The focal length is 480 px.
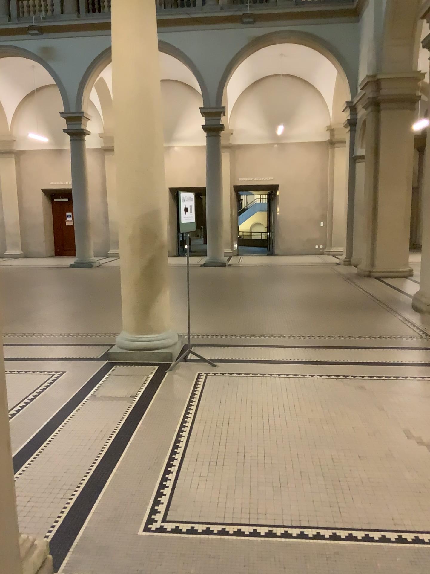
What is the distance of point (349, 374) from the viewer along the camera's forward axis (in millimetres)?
4586

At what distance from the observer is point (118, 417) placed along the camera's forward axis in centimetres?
373

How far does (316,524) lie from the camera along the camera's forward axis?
241 cm

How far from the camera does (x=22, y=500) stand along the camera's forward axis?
264 centimetres

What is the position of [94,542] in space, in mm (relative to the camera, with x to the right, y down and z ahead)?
(-584, 1273, 2312)

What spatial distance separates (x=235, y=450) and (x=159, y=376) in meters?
1.63

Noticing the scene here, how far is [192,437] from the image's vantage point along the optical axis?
3387 millimetres

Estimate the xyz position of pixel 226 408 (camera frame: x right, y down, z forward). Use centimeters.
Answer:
(10, 104, 389)

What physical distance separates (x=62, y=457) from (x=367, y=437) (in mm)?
2081

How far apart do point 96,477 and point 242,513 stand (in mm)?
933

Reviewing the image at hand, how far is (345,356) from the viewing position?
5.00 metres

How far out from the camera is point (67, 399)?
13.4ft

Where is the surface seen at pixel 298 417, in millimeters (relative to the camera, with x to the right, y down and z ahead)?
(650, 1057, 3688)

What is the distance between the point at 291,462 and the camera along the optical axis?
3.03 metres

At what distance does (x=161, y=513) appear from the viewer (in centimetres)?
252
